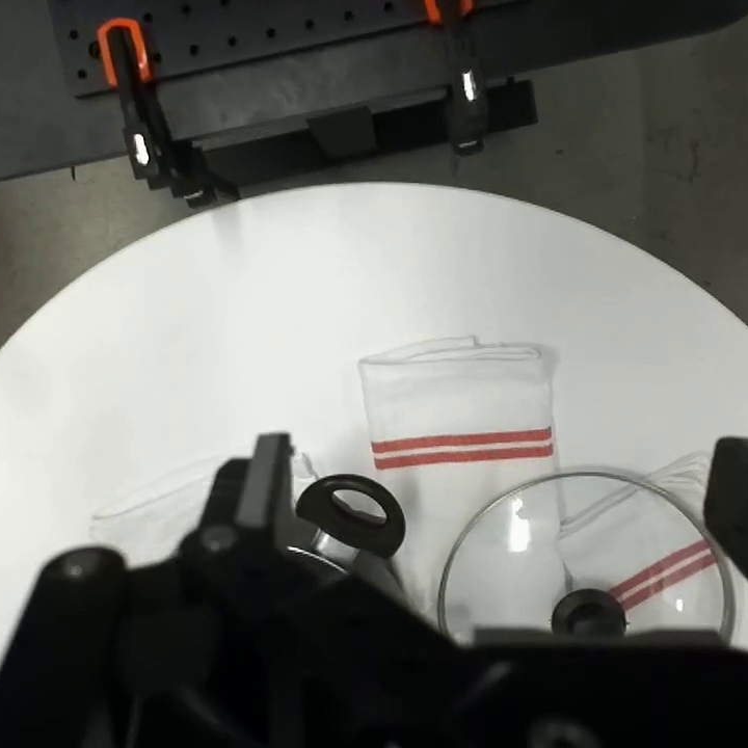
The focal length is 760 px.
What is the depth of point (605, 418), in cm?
64.9
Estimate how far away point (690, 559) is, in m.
0.655
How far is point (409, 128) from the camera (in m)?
1.308
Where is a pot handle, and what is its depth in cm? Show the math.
Pixel: (377, 532)
Edges: (309, 487), (405, 534)
Size in the image = √((405 - 309)² + (534 - 487)²) = 107 px
True size ≈ 8.1 cm
Distance from the camera = focal length × true size / size in the image = 760 × 8.1 / 107 = 57.5 cm
